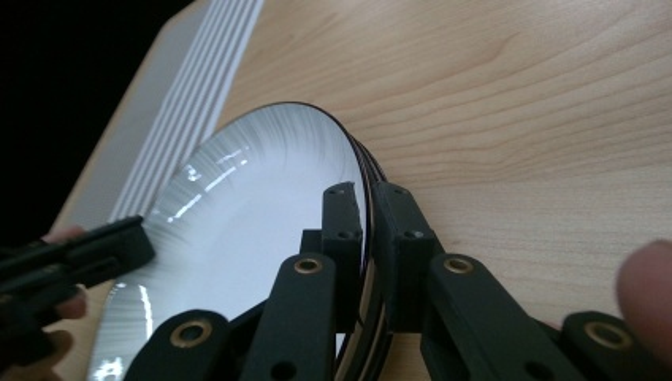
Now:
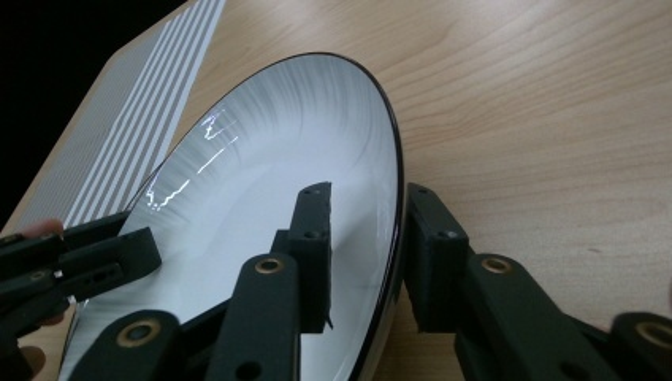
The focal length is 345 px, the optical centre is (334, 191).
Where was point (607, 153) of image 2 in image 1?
[668, 234]
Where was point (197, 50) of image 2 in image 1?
[242, 30]
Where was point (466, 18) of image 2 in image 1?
[526, 33]
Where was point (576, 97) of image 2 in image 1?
[641, 156]
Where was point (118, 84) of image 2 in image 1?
[169, 58]
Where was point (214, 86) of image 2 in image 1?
[256, 75]
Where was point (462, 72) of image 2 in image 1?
[512, 101]
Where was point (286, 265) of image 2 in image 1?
on the gripper
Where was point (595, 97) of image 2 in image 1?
[666, 160]
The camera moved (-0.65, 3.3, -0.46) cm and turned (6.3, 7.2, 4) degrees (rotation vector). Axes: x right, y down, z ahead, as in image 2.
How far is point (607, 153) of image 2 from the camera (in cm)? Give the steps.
In image 1: (668, 234)
Lens distortion: small
Without the rotation = (668, 234) rotated by (-6.3, -7.2, -4) degrees = (600, 247)
Disparity in y = 247 - 153 = 94 px
Pixels from centre = 247 - 191 = 56 px
Depth = (focal length · move down - pixels from centre · move ahead) / disparity = (345 · 3.3 - 56 · (-0.46)) / 94 = (1138.5 - (-25.76)) / 94 = 1164.26 / 94 = 12.4 cm
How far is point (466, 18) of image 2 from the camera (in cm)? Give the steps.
In image 1: (526, 33)
Lens distortion: small
Without the rotation = (526, 33) rotated by (-6.3, -7.2, -4) degrees = (457, 74)
Disparity in y = 74 - 18 = 56 px
Pixels from centre = 74 - 191 = -117 px
Depth = (focal length · move down - pixels from centre · move ahead) / disparity = (345 · 3.3 - (-117) · (-0.46)) / 56 = (1138.5 - 53.82) / 56 = 1084.68 / 56 = 19.4 cm
